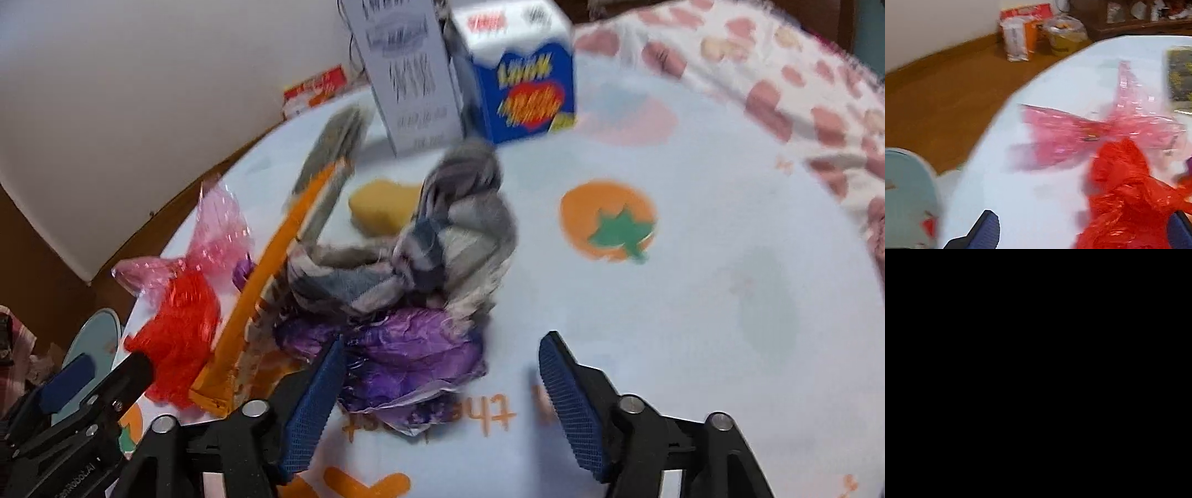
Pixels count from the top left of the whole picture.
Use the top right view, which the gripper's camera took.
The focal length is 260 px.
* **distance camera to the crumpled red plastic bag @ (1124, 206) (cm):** 12.7
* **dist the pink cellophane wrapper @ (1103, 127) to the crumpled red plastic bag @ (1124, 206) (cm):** 6.8
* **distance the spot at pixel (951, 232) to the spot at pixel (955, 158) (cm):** 98.0
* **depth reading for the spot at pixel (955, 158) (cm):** 108.5
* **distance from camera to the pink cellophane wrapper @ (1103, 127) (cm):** 18.1
